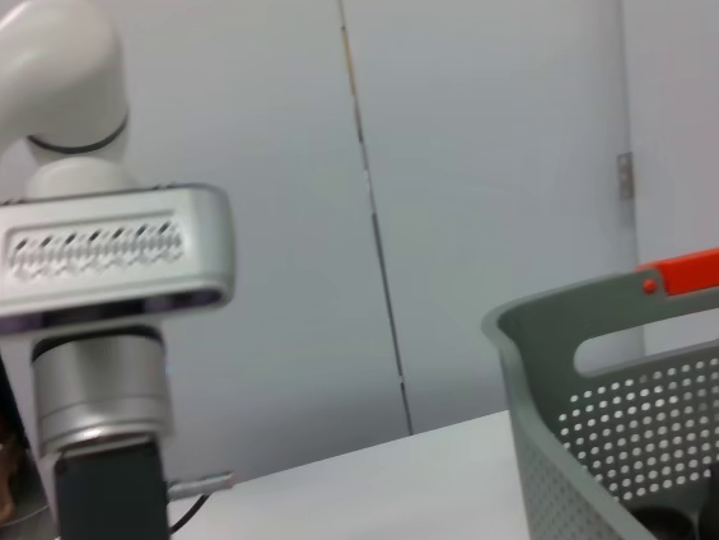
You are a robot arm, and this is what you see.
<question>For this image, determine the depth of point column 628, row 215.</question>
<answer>It's about 79.3 centimeters away.</answer>
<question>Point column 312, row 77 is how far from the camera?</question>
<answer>That's 72.5 centimeters.</answer>
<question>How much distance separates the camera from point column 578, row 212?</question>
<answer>I'd estimate 78.7 centimeters.</answer>
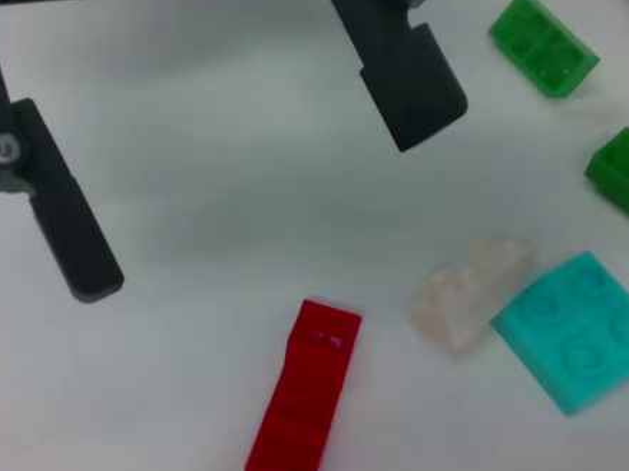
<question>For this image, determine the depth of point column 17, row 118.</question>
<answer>It's about 14.6 centimeters away.</answer>
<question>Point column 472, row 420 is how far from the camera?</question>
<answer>That's 21.5 centimeters.</answer>
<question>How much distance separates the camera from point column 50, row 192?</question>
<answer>I'd estimate 14.8 centimeters.</answer>
